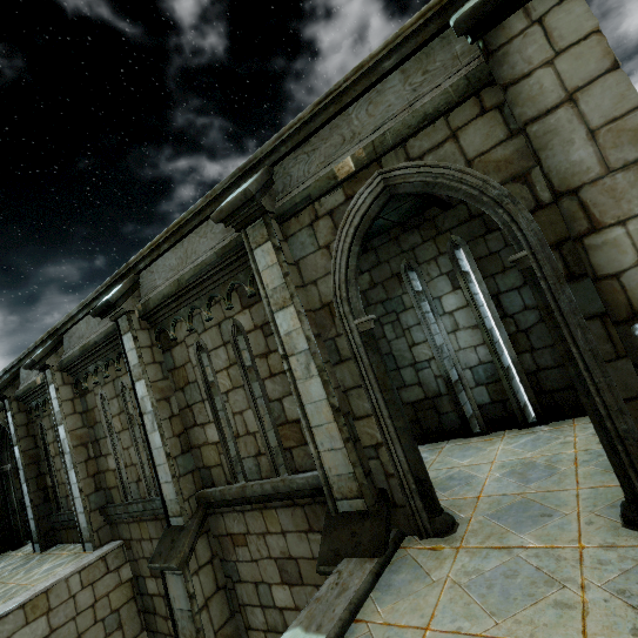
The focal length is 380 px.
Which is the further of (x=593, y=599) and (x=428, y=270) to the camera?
(x=428, y=270)

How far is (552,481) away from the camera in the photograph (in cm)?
457

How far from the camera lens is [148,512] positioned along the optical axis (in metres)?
7.66

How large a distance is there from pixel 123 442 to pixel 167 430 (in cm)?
223

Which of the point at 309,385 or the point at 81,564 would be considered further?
the point at 81,564

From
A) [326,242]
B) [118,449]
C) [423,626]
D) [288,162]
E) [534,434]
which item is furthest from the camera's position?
[118,449]

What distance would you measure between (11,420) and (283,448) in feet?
31.8

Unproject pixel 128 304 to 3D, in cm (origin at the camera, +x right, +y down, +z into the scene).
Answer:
(-355, -27, 690)

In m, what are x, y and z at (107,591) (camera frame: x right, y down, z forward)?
(-4.38, 5.62, 7.90)

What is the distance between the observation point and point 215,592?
641cm

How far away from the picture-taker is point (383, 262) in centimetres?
780

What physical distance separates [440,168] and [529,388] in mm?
4526

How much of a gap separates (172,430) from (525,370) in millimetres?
6290

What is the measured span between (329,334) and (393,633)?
290 centimetres

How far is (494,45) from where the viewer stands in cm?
319

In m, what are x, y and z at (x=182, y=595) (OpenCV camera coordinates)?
(-2.21, 4.44, 6.20)

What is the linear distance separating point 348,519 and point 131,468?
5.67 m

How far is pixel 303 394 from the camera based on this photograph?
488 centimetres

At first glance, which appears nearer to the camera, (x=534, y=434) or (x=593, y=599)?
(x=593, y=599)

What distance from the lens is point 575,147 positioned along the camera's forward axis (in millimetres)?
2963

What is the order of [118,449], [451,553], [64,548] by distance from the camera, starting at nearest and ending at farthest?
[451,553] → [118,449] → [64,548]

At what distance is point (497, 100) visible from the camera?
3.53 m

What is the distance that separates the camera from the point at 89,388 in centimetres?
882
